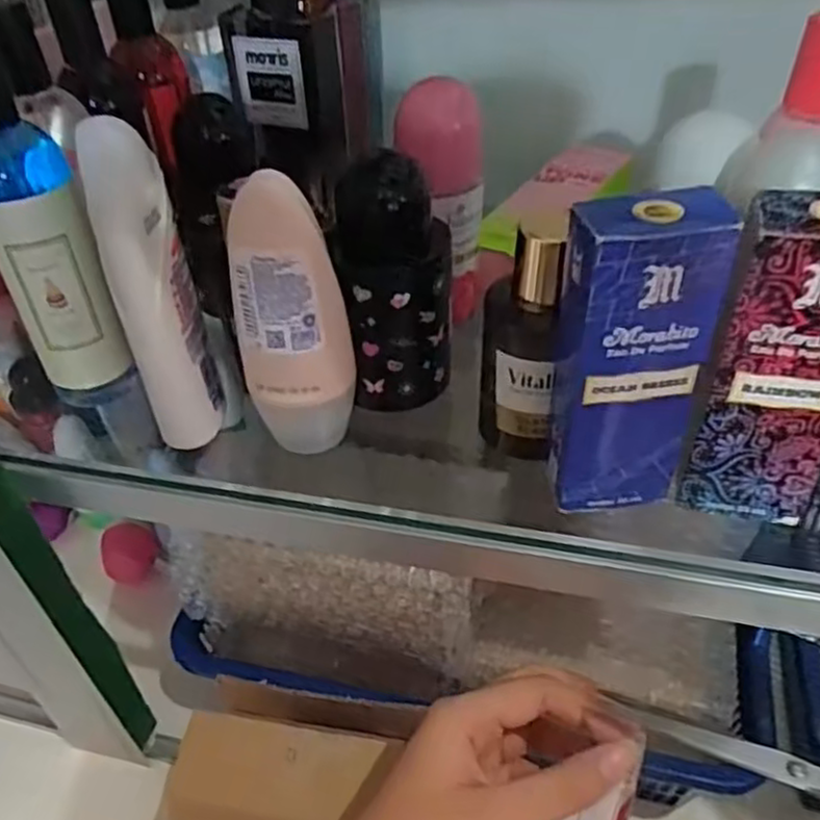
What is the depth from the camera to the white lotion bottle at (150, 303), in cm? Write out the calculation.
Edge pixels: (104, 116), (196, 450)
True size across the line of sight: about 13.2 cm
Size in pixels = sqrt((196 - 104)^2 + (450 - 116)^2) = 346 px
Focal length: about 730 px
Distance = focal length * true size / size in pixels = 730 * 13.2 / 346 = 27.8 cm
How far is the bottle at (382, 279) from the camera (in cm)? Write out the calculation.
Edge pixels: (374, 151), (418, 407)
True size across the line of sight: about 10.8 cm
Size in pixels = sqrt((418 - 374)^2 + (407 - 151)^2) = 260 px
Distance = focal length * true size / size in pixels = 730 * 10.8 / 260 = 30.3 cm
